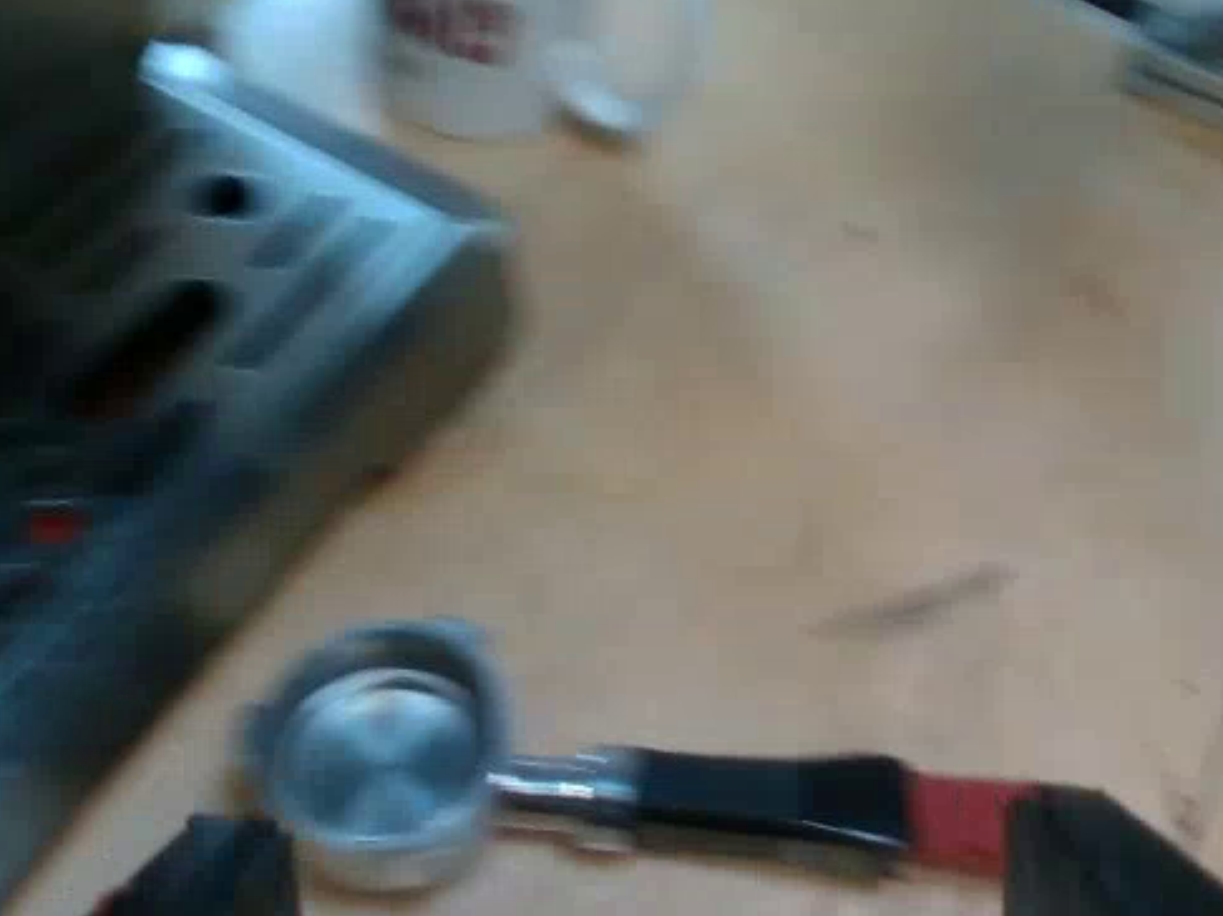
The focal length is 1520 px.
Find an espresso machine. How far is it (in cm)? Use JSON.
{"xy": [129, 313], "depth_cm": 39.2}
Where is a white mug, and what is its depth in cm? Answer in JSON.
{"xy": [491, 41], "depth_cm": 50.3}
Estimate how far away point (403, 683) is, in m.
0.383
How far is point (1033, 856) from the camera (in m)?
0.112
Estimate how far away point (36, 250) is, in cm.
40.0
